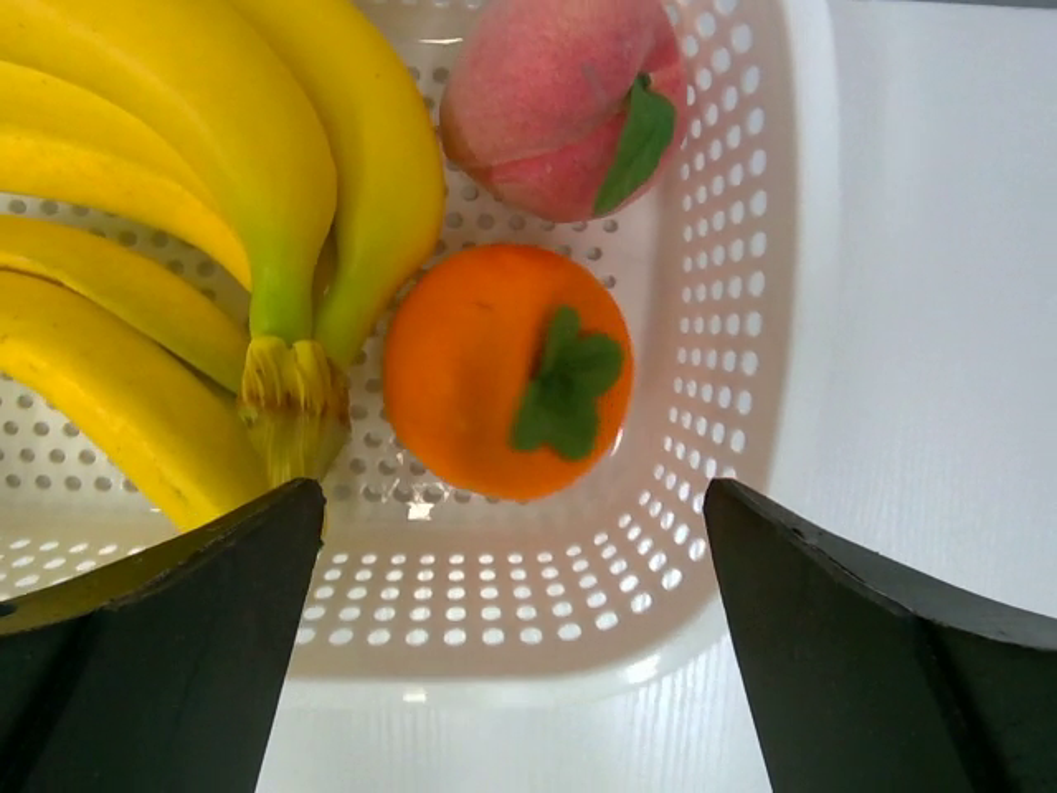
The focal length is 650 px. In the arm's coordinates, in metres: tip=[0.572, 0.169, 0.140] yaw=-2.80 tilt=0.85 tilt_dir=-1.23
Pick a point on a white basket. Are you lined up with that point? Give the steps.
White basket: at (453, 595)
Where the gripper would land if lowered straight down: (513, 464)
Gap right in the picture ≈ -0.020 m
Gap up in the picture ≈ -0.048 m
Picture right, in the arm's axes = (cos(yaw), sin(yaw)) = (cos(-2.80), sin(-2.80)) = (-0.942, -0.335)
Picture up, in the arm's axes = (-sin(yaw), cos(yaw)) = (0.335, -0.942)
Move = gap right × picture right + gap up × picture up = -0.020 × (-0.942, -0.335) + (-0.048) × (0.335, -0.942) = (0.003, 0.052) m
New position = tip + move = (0.572, 0.169) + (0.003, 0.052) = (0.575, 0.221) m
Length of the move = √(0.003² + 0.052²) = 0.052 m
Lined up (within 0.02 m)? 0.052 ≥ 0.02, so no
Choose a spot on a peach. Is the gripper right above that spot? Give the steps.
Peach: at (534, 108)
Where the gripper would land if lowered straight down: (513, 464)
Gap right in the picture ≈ 0.006 m
Gap up in the picture ≈ 0.105 m
Picture right, in the arm's axes = (cos(yaw), sin(yaw)) = (cos(-2.80), sin(-2.80)) = (-0.942, -0.335)
Picture up, in the arm's axes = (-sin(yaw), cos(yaw)) = (0.335, -0.942)
Move = gap right × picture right + gap up × picture up = 0.006 × (-0.942, -0.335) + 0.105 × (0.335, -0.942) = (0.030, -0.101) m
New position = tip + move = (0.572, 0.169) + (0.030, -0.101) = (0.602, 0.068) m
Length of the move = √(0.030² + (-0.101)²) = 0.105 m
Lined up (within 0.02 m)? 0.105 ≥ 0.02, so no
